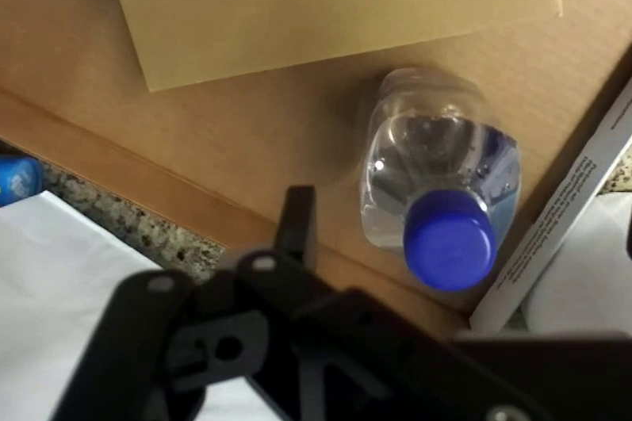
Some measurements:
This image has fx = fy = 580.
1. Compute the depth of the bottle at pixel (428, 156) in camera coordinates.
Options: 13.8 in | 8.8 in | 21.7 in
8.8 in
2. What's the grasp width for the blue cap at pixel (452, 250)?
Options: 1.2 in | 0.7 in
1.2 in
3. Which lies at the greater depth: the shallow cardboard lid at pixel (239, 140) or the blue cap at pixel (452, 250)?
Options: the shallow cardboard lid | the blue cap
the shallow cardboard lid
4. Distance between the blue cap at pixel (452, 250) and the bottle at pixel (428, 156) please
Options: 1.9 in | 0.4 in | 0.9 in
1.9 in
